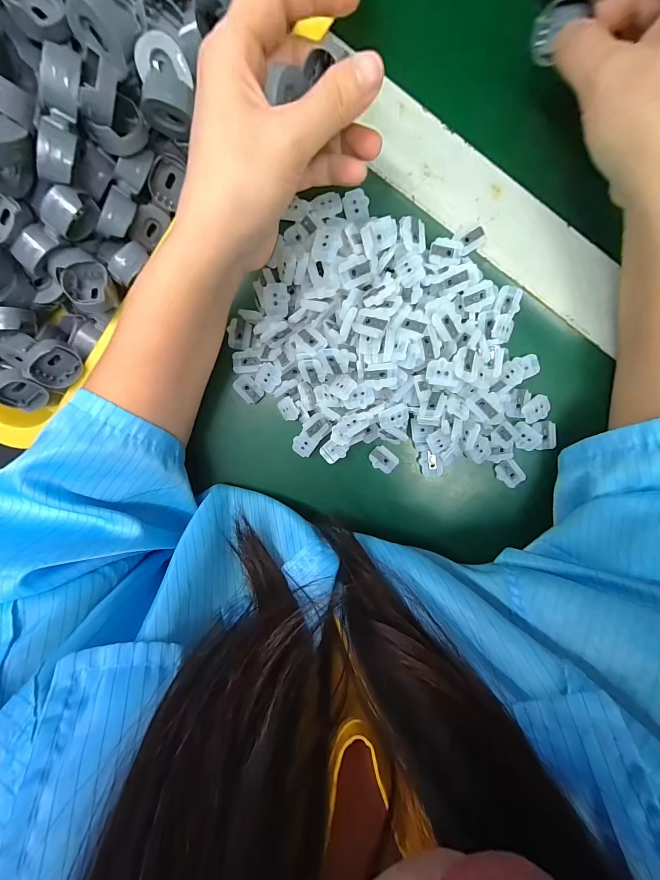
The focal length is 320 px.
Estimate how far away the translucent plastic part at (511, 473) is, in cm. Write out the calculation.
Endpoints: (500, 461), (518, 485)
Physical span ≈ 2.3 cm
Span in the image = √((518 - 500)² + (485 - 461)²) = 30 px
Distance = focal length · physical span / span in the image = 320 · 2.3 / 30 = 24.5 cm
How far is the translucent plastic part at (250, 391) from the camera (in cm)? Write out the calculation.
Endpoints: (237, 377), (260, 401)
Physical span ≈ 2.5 cm
Span in the image = √((260 - 237)² + (401 - 377)²) = 33 px
Distance = focal length · physical span / span in the image = 320 · 2.5 / 33 = 24.2 cm
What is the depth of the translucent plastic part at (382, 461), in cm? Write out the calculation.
Endpoints: (372, 450), (394, 470)
Physical span ≈ 2.3 cm
Span in the image = √((394 - 372)² + (470 - 450)²) = 30 px
Distance = focal length · physical span / span in the image = 320 · 2.3 / 30 = 24.5 cm
